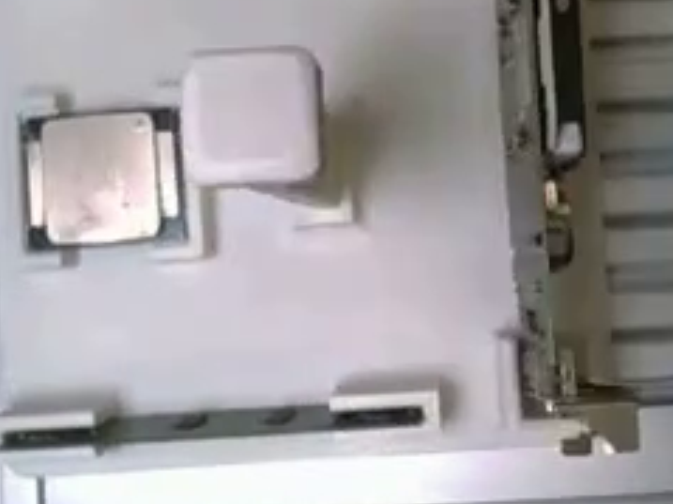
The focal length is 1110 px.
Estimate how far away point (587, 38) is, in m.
0.391
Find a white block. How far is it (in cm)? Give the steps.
Position in the image: (254, 122)
Opposite edges: (181, 116), (322, 116)
Size in the image = 322 − 181 = 141 px
Actual size ≈ 3.0 cm
Distance from the camera = focal length × actual size / size in the image = 1110 × 3.0 / 141 = 23.6 cm
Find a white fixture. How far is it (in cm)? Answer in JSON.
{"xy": [384, 268], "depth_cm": 37.6}
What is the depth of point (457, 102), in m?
0.380
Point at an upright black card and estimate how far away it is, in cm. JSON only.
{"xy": [550, 68], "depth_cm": 30.8}
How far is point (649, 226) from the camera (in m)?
0.387
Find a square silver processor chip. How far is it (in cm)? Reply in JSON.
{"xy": [102, 184], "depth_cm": 36.6}
